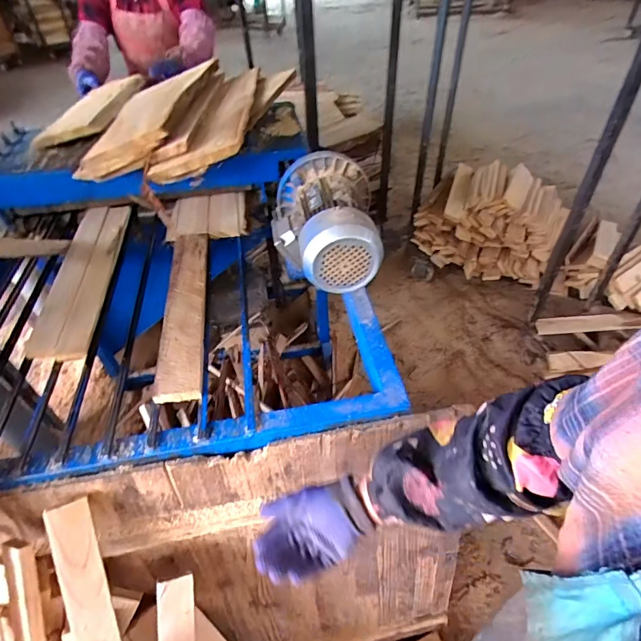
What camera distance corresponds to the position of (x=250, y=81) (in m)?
1.062

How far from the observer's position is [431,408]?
1.587 m

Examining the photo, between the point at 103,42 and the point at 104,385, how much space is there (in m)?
1.213

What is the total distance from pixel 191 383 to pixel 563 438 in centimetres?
53.1

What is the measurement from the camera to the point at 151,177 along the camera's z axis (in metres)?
0.908

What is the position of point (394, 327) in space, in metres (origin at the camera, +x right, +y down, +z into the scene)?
(0.342, 0.035, 1.889)

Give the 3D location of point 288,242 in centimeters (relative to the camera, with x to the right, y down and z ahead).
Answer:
(-6.1, -15.2, 81.6)

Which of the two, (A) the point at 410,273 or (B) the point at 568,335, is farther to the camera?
(A) the point at 410,273

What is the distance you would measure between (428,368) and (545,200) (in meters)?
1.040

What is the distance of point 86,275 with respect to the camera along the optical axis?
879mm

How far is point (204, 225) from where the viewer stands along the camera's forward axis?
1.096 metres

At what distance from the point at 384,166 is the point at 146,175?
1.622 m

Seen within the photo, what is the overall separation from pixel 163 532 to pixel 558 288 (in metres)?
1.805

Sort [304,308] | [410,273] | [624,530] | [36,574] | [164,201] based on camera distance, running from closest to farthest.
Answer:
[624,530], [36,574], [164,201], [304,308], [410,273]

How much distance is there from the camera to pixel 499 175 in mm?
1906

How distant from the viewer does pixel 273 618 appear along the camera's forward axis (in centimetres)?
88.6

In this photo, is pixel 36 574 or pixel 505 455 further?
pixel 36 574

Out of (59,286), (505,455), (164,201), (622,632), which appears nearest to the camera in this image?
(622,632)

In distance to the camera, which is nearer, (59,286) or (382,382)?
(382,382)

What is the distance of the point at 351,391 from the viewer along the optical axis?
1.562 m

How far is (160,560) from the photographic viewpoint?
0.717 metres

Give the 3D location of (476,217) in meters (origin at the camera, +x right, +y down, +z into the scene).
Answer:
(0.690, -0.453, 1.813)

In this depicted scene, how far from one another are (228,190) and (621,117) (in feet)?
3.783
